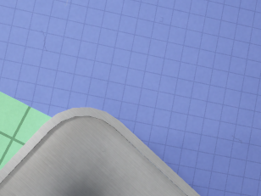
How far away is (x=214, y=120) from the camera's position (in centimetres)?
23.1

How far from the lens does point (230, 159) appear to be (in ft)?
0.76

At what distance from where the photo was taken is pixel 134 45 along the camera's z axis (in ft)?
0.74

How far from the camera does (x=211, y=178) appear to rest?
0.23 metres
